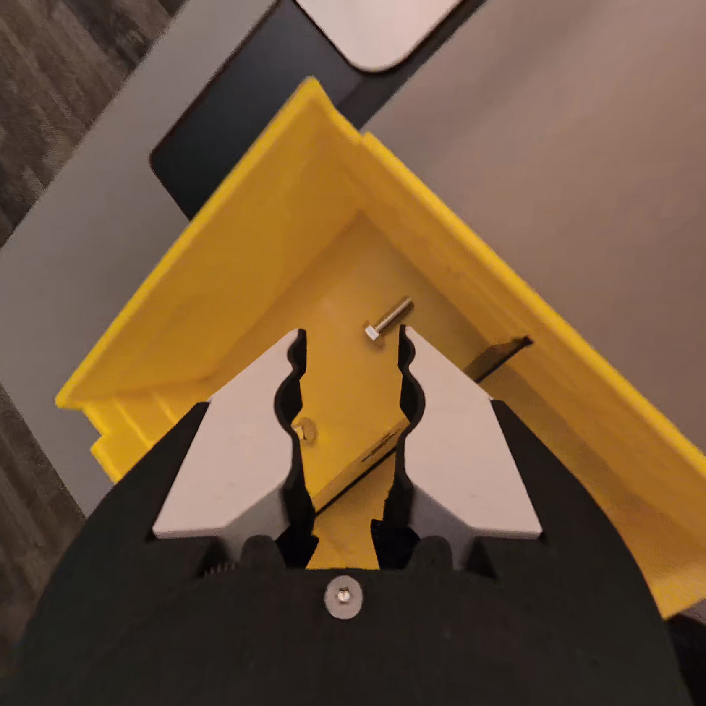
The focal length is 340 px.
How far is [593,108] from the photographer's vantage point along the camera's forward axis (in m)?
0.207

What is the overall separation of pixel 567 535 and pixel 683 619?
24.7 centimetres

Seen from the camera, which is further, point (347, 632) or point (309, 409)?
point (309, 409)

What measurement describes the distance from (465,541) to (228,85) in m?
0.338

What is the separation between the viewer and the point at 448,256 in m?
0.162

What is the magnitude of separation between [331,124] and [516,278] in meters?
0.109

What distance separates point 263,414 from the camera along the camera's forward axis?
0.292 ft

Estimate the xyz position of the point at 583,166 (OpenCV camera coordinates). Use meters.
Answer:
(0.141, -0.114, 0.209)

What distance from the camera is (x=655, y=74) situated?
19.8cm

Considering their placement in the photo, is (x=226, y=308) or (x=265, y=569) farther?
(x=226, y=308)

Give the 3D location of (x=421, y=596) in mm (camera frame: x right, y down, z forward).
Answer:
(10, 36, 49)

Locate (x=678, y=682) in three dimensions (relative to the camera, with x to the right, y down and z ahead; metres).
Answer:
(0.043, 0.044, 0.044)

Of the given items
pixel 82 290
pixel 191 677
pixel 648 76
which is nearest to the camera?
pixel 191 677

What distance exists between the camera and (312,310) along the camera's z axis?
0.838ft

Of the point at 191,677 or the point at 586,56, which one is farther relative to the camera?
the point at 586,56

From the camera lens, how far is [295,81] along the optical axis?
10.00 inches

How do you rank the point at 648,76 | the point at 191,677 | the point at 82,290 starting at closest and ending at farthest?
the point at 191,677 → the point at 648,76 → the point at 82,290

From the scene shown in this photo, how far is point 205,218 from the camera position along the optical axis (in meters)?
0.161

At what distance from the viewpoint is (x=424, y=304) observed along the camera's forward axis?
0.234 m

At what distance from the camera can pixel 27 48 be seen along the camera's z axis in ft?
4.179

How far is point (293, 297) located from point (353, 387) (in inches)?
3.24

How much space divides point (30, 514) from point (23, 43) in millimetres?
1822

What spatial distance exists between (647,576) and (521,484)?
7.10 inches
